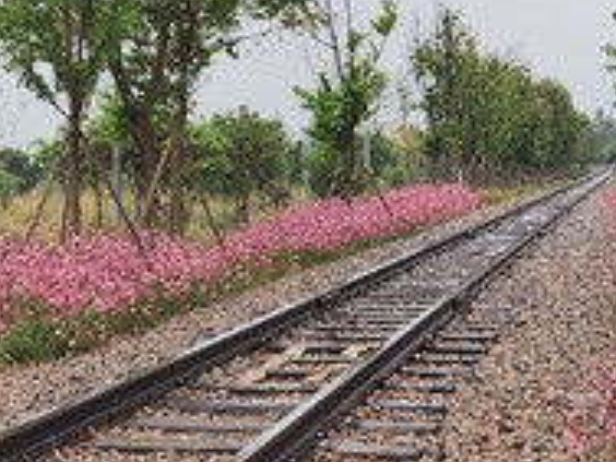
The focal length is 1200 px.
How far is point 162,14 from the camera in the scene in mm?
23104

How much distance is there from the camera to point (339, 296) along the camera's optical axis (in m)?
15.7

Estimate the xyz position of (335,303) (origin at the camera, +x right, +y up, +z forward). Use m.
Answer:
(0.34, -0.91, 15.31)

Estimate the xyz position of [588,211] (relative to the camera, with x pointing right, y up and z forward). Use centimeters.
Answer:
(1014, 72, 4430)

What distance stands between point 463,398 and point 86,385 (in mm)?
3047

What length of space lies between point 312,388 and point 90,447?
93.6 inches

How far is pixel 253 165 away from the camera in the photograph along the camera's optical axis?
45624mm

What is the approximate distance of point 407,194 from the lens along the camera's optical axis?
135ft

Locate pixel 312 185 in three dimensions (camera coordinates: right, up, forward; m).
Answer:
(0.18, 2.11, 55.46)

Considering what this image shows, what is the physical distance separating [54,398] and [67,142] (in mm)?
10890

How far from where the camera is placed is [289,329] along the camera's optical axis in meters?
13.0

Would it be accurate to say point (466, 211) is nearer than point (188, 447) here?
No

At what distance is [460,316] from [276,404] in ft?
18.8

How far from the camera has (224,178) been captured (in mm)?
44923

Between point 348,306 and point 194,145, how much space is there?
25.3 m

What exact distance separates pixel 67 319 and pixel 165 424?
4.66 m

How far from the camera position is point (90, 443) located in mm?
7670

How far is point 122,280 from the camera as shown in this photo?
14.8 metres

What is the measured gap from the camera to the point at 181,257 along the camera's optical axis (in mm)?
17641
